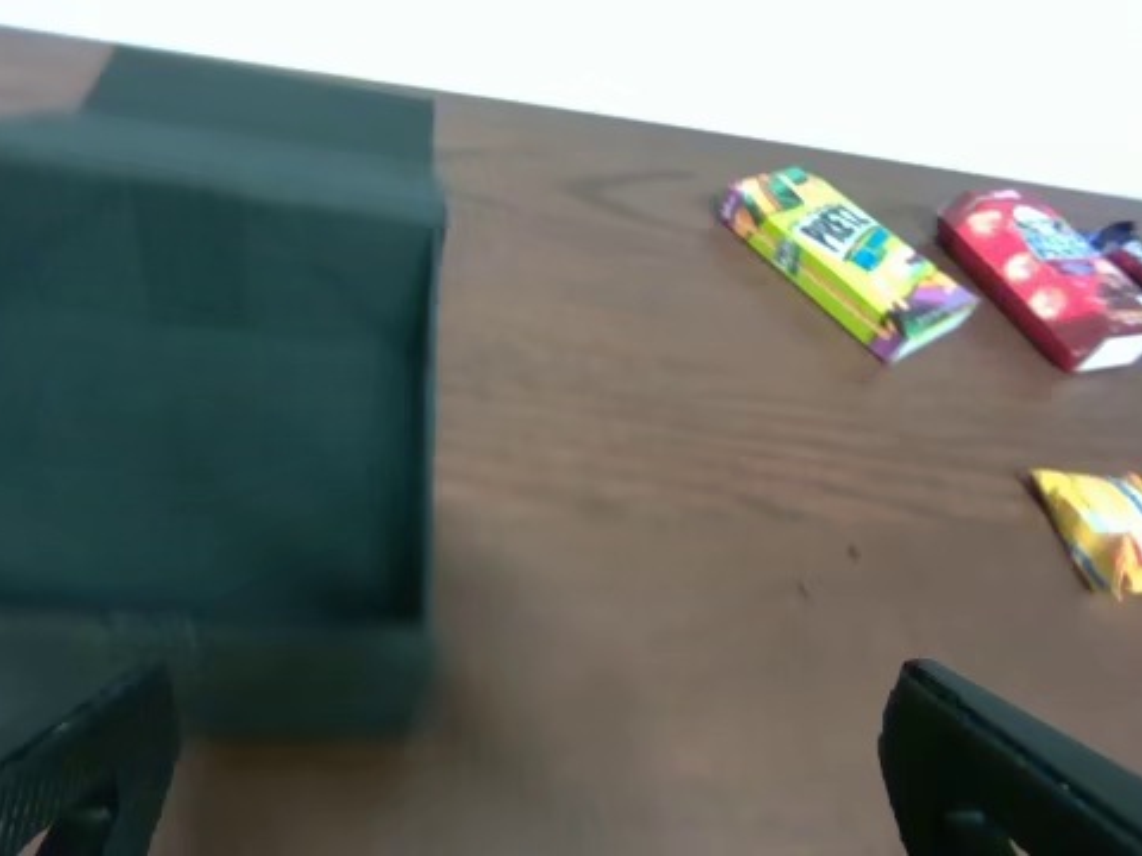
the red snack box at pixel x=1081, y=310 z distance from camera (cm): 46.9
